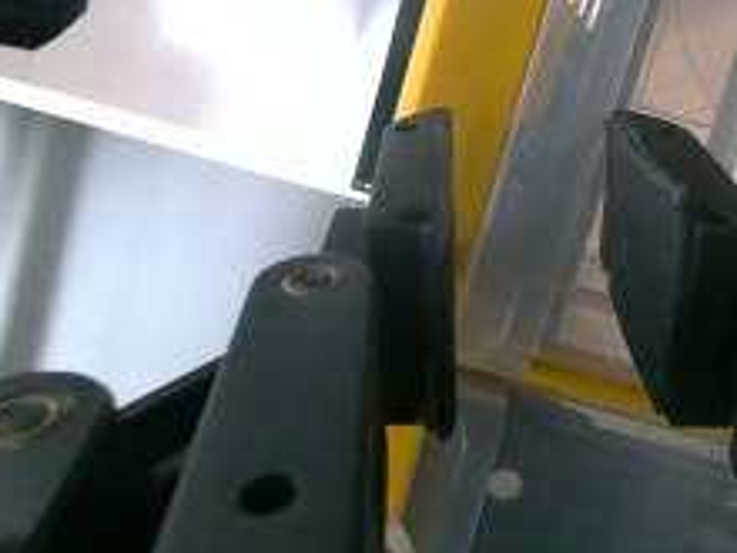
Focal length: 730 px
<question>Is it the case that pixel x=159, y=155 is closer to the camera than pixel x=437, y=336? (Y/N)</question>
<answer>N</answer>
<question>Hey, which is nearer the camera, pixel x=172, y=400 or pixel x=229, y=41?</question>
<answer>pixel x=172, y=400</answer>
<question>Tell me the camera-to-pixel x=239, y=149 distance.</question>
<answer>1.73 meters</answer>
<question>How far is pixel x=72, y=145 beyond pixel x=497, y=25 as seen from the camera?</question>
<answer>1.57 meters</answer>
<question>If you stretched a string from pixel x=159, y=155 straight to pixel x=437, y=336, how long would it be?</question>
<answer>1.66 meters</answer>
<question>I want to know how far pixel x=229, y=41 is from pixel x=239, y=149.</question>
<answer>0.29 meters</answer>
